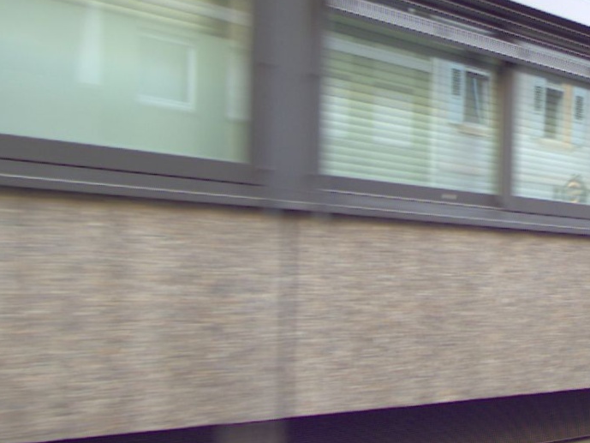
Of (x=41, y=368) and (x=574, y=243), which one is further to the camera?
(x=574, y=243)

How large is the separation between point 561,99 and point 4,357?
4.24m

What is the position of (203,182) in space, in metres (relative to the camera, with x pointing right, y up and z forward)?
(-0.44, 0.18, 4.35)

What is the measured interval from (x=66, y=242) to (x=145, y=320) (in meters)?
0.51

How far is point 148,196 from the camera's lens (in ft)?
13.8

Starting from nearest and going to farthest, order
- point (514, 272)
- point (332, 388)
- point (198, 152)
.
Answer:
point (198, 152), point (332, 388), point (514, 272)

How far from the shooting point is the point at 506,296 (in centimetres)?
549

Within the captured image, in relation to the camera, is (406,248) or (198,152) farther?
(406,248)

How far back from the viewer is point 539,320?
565cm

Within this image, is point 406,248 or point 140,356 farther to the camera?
point 406,248

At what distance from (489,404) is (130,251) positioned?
9.87 ft

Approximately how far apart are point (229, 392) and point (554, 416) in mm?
3048

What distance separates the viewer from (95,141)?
410cm

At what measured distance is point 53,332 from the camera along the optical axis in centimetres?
395

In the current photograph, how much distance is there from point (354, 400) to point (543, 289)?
1.74m

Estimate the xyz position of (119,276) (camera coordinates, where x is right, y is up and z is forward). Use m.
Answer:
(-0.81, -0.25, 4.14)

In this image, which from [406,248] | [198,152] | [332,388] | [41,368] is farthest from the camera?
[406,248]

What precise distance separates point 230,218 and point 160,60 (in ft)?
2.75

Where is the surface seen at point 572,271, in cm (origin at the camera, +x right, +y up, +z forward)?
(200, -34, 591)

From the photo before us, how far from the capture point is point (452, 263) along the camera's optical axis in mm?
5247

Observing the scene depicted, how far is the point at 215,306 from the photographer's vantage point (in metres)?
4.39

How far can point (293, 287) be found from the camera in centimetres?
465

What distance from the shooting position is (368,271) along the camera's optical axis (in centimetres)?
489
